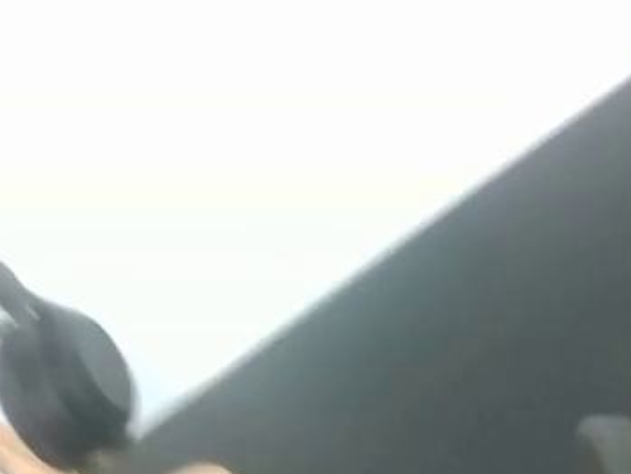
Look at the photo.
- Now find how far point (474, 284) is from point (465, 194). Answer in m. A rough figure will do.
- around 0.11 meters
- Less than 1.2 meters between the lens and point (465, 194)? Answer yes or no.
- yes
- How far away from the viewer does point (429, 118) sit, in m? A rough figure will do.
- around 0.69 meters
